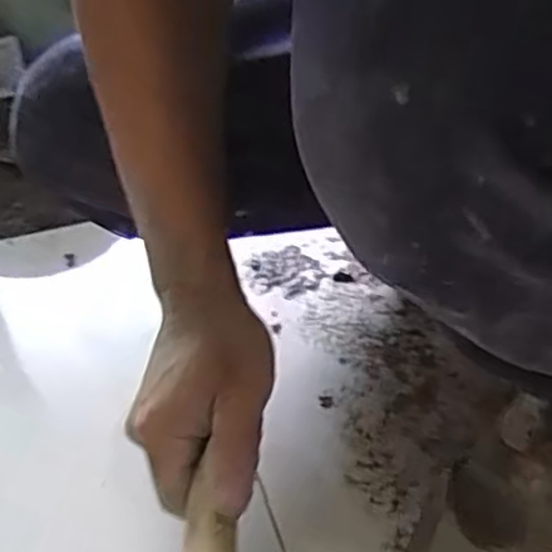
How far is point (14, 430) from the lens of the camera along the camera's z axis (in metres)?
2.006

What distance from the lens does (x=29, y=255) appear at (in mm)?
797

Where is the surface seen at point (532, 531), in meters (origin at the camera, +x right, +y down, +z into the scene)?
(0.149, 0.149, 0.461)

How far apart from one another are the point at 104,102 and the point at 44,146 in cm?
11.5

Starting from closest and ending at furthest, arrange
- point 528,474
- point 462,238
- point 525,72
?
point 525,72 → point 462,238 → point 528,474

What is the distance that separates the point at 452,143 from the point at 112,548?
2.168 metres

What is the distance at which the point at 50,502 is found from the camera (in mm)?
2039

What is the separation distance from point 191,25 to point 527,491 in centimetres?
33.2

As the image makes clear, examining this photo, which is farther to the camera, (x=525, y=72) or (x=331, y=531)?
(x=331, y=531)

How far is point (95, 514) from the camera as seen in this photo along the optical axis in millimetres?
2157

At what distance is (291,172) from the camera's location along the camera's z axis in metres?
0.551

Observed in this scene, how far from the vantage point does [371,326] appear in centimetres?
66.7

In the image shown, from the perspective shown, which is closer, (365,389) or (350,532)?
(350,532)

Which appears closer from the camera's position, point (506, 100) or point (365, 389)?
point (506, 100)

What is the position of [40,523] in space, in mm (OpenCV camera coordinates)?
(-600, 632, 1991)

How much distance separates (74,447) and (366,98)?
213.1 centimetres

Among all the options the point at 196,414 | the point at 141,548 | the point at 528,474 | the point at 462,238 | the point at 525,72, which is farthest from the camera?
the point at 141,548

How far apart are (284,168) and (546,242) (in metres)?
0.355

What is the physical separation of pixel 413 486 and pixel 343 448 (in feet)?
0.181

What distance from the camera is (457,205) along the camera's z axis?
0.202 m

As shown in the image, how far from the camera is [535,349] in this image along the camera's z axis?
26.9 cm

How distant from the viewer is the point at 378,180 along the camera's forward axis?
0.676 ft

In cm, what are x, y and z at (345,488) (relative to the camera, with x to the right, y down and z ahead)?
(4.7, 14.5, 53.7)
